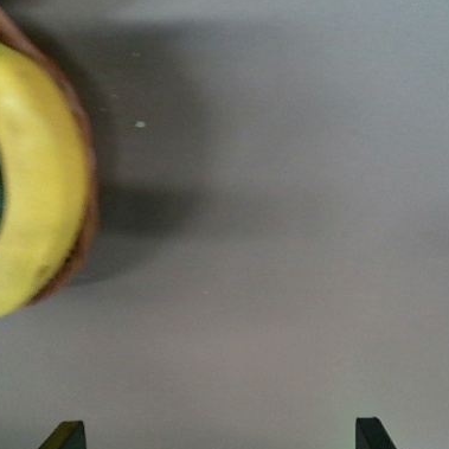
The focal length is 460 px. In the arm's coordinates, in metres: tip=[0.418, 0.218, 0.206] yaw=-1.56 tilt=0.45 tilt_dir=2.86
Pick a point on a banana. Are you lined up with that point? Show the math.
Banana: at (33, 128)
Going straight down, the gripper lands at: (272, 195)
Gap right in the image ≈ -0.104 m
Gap up in the image ≈ 0.078 m
Image right, in the arm's axes = (cos(yaw), sin(yaw)) = (cos(-1.56), sin(-1.56)) = (0.011, -1.000)
Image up, in the arm's axes = (-sin(yaw), cos(yaw)) = (1.000, 0.011)
Move = gap right × image right + gap up × image up = -0.104 × (0.011, -1.000) + 0.078 × (1.000, 0.011) = (0.077, 0.105) m
New position = tip + move = (0.418, 0.218) + (0.077, 0.105) = (0.495, 0.323) m
Distance to move = √(0.077² + 0.105²) = 0.130 m
Lined up (within 0.02 m)? 0.130 ≥ 0.02, so no
